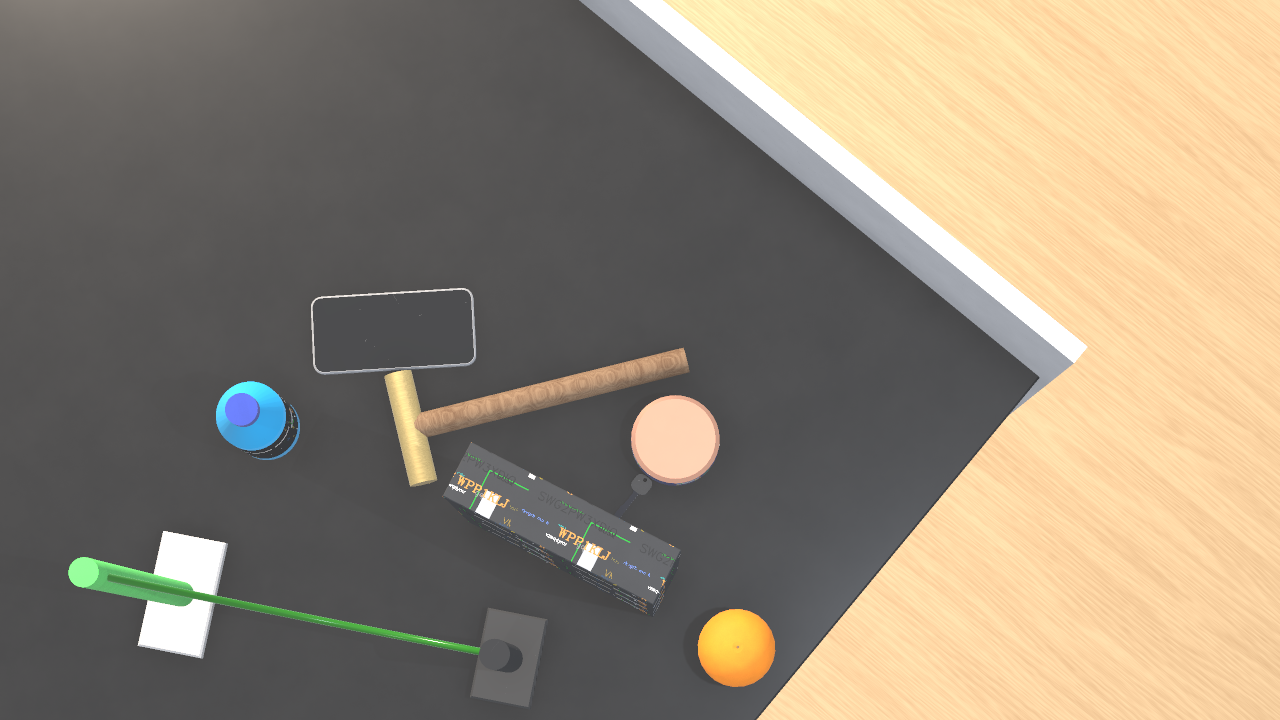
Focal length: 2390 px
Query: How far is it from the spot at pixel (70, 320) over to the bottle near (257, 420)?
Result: 0.27 meters
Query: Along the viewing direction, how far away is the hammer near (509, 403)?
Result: 2.31 meters
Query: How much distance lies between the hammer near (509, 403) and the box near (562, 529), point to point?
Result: 0.32 meters
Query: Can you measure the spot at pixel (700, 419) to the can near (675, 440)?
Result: 0.03 meters
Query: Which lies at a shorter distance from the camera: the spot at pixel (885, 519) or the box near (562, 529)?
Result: the box near (562, 529)
